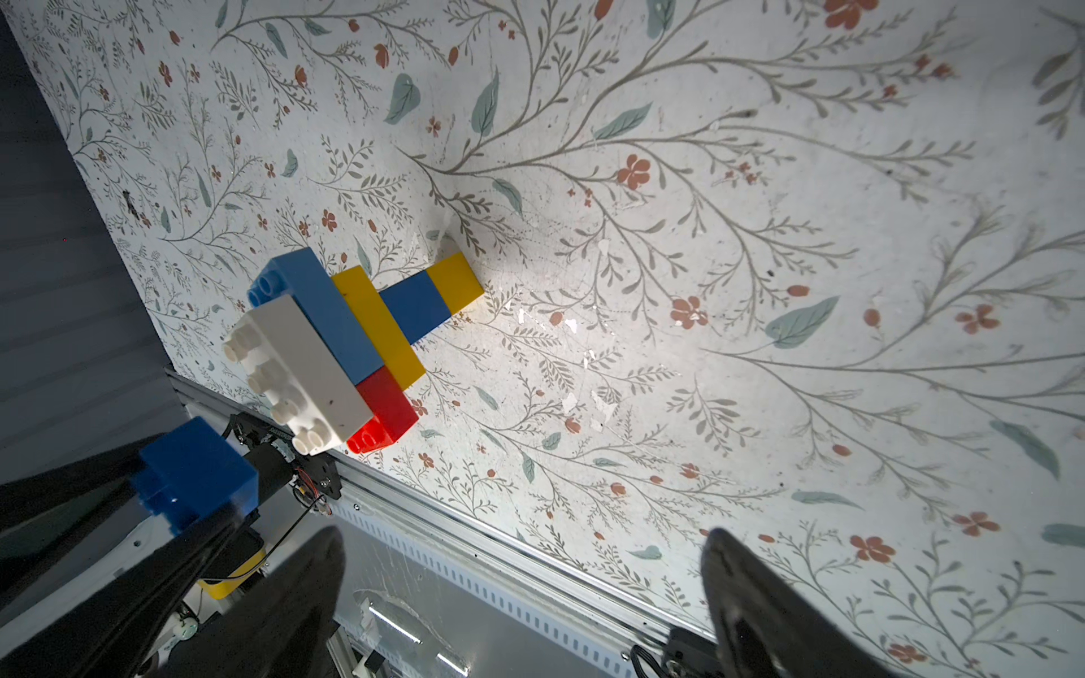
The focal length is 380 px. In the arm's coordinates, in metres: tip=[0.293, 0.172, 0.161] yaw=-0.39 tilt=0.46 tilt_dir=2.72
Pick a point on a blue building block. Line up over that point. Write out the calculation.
Blue building block: at (194, 476)
Where the gripper would land: (648, 315)
Error right in the picture ≈ -0.099 m
Error up in the picture ≈ 0.001 m
Picture right, in the arm's axes = (cos(yaw), sin(yaw)) = (cos(-0.39), sin(-0.39)) = (0.925, -0.380)
Picture up, in the arm's axes = (-sin(yaw), cos(yaw)) = (0.380, 0.925)
Move = error right × picture right + error up × picture up = -0.099 × (0.925, -0.380) + 0.001 × (0.380, 0.925) = (-0.091, 0.039) m
Goal = tip + move = (0.293, 0.172) + (-0.091, 0.039) = (0.202, 0.211) m
Distance to move = √((-0.091)² + 0.039²) = 0.099 m
Lined up before the move (within 0.02 m)? 0.099 ≥ 0.02, so no
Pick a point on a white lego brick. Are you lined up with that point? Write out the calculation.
White lego brick: at (280, 351)
Where the gripper would land: (648, 315)
Error right in the picture ≈ -0.125 m
Error up in the picture ≈ 0.011 m, after correcting for the viewing angle (in raw pixels, the point is below the landing spot)
Picture right, in the arm's axes = (cos(yaw), sin(yaw)) = (cos(-0.39), sin(-0.39)) = (0.925, -0.380)
Picture up, in the arm's axes = (-sin(yaw), cos(yaw)) = (0.380, 0.925)
Move = error right × picture right + error up × picture up = -0.125 × (0.925, -0.380) + 0.011 × (0.380, 0.925) = (-0.111, 0.058) m
Goal = tip + move = (0.293, 0.172) + (-0.111, 0.058) = (0.182, 0.230) m
Distance to move = √((-0.111)² + 0.058²) = 0.125 m
Lined up (within 0.02 m)? 0.125 ≥ 0.02, so no
